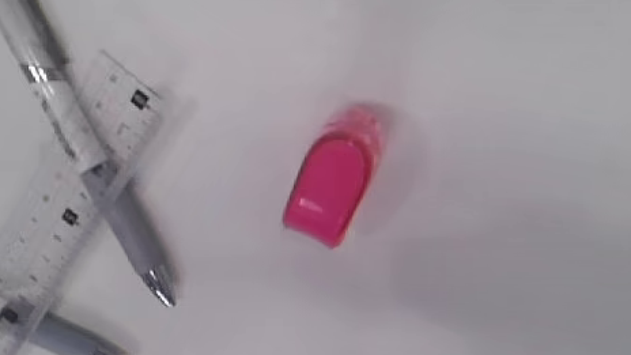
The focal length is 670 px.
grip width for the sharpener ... 2 centimeters.
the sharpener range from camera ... 18 centimeters.
